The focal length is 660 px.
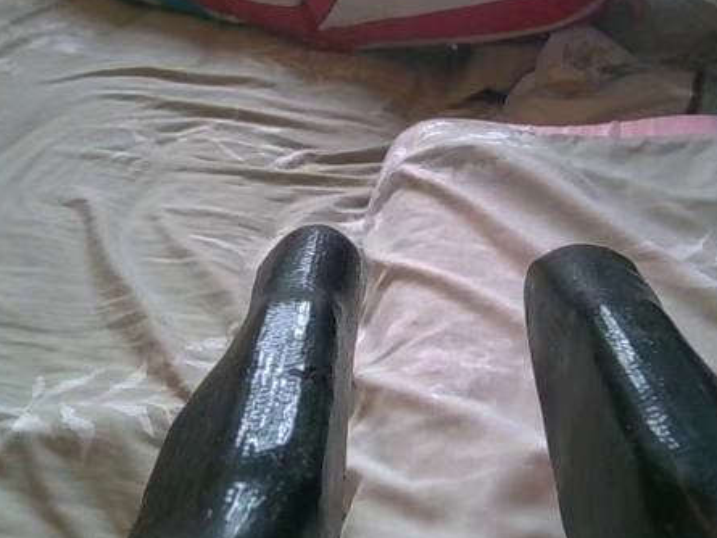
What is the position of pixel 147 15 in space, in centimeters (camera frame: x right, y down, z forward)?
(-31.7, -38.3, 97.0)

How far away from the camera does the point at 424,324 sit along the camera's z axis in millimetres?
421

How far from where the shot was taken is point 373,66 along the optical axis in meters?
0.89

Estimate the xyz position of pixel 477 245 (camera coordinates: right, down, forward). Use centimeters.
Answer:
(8.9, -1.7, 47.2)

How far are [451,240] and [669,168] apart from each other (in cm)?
21.1

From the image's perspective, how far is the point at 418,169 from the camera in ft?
1.82

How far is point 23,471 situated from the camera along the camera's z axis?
425mm

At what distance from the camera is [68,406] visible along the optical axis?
45.8cm

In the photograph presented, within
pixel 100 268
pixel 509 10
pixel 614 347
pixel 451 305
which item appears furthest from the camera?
pixel 509 10

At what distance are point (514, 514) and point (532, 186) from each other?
11.08 inches

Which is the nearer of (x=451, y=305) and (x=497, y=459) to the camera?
(x=497, y=459)

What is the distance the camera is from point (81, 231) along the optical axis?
0.61 meters

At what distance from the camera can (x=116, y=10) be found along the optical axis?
0.97 metres

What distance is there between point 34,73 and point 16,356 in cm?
48.1

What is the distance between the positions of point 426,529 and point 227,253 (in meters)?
0.36

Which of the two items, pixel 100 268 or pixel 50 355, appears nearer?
pixel 50 355

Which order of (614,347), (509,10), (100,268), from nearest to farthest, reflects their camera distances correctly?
(614,347) < (100,268) < (509,10)

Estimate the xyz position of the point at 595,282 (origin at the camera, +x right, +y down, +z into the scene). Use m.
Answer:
(0.032, 0.002, 0.084)

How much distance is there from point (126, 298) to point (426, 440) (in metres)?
0.31

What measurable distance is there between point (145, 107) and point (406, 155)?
1.226 feet

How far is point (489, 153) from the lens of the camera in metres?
0.55

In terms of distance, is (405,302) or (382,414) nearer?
(382,414)

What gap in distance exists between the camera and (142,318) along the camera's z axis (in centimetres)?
52.9
